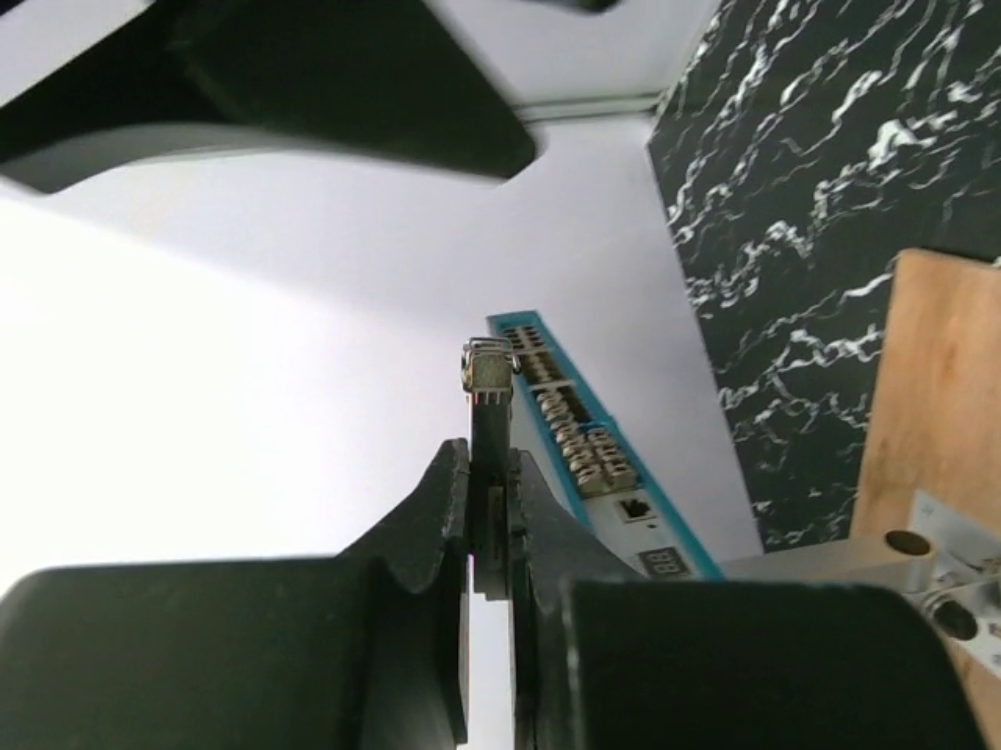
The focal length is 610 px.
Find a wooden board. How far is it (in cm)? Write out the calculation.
Location: (932, 441)
Edges: (926, 252), (926, 489)
Size in pixels = 489 − 252 = 237 px
True size ≈ 17.7 cm
Depth = focal length × true size ÷ size in pixels = 610 × 17.7 ÷ 237 = 45.6 cm
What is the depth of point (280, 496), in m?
0.69
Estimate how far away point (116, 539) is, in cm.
65.4
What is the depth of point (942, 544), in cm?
44.4
